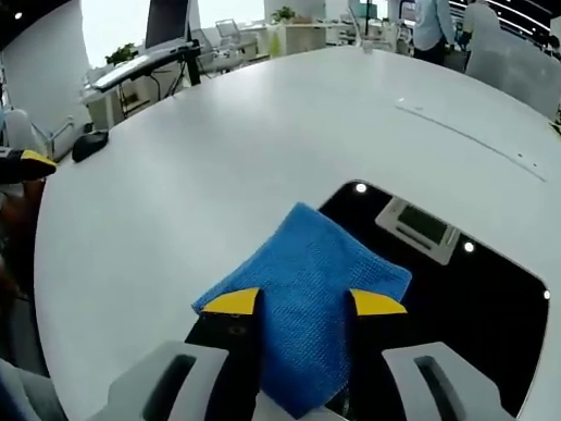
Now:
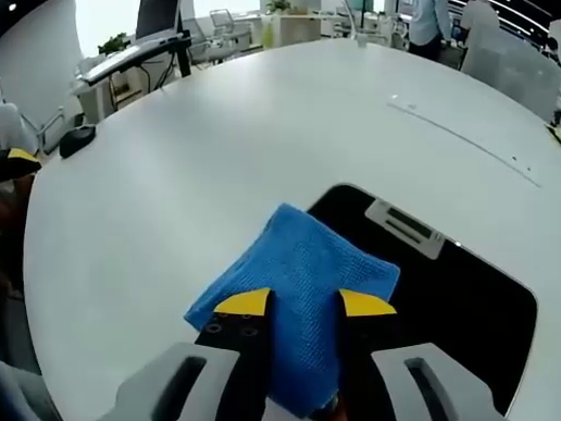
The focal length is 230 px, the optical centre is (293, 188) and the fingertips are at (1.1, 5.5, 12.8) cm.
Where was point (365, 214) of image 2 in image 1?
[375, 221]
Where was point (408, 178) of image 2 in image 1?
[419, 178]
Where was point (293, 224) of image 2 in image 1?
[306, 224]
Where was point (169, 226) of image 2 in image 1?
[181, 227]
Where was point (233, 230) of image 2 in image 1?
[245, 230]
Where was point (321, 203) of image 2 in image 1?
[334, 201]
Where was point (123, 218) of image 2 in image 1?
[136, 218]
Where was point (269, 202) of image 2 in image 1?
[282, 202]
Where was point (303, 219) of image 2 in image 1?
[318, 219]
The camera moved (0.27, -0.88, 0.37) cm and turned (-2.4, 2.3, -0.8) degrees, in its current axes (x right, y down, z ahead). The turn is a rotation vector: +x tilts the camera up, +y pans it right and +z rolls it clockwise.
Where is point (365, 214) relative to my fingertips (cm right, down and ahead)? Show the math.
Match in image 1: (375, 221)
Lens distortion: small
Without the rotation = (375, 221) rotated by (2.4, -2.3, 0.8) degrees = (364, 212)
Parallax in y = 212 − 214 = -2 px, too small to triangulate
Estimated depth ≈ 17.7 cm
Right of the camera ≈ 5.7 cm
Down from the camera ≈ 2.1 cm
From the fingertips = (right, down, depth) − fingertips = (5.7, 2.1, 17.7) − (1.1, 5.5, 12.8) = (4.6, -3.4, 4.9) cm
Between the fingers? no
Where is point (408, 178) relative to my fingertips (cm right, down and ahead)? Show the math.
Match in image 1: (419, 178)
Lens distortion: too large to triangulate
Estimated depth ≈ 21.2 cm
Right of the camera ≈ 11.6 cm
Down from the camera ≈ -1.0 cm
From the fingertips = (right, down, depth) − fingertips = (11.6, -1.0, 21.2) − (1.1, 5.5, 12.8) = (10.5, -6.5, 8.4) cm
Between the fingers? no
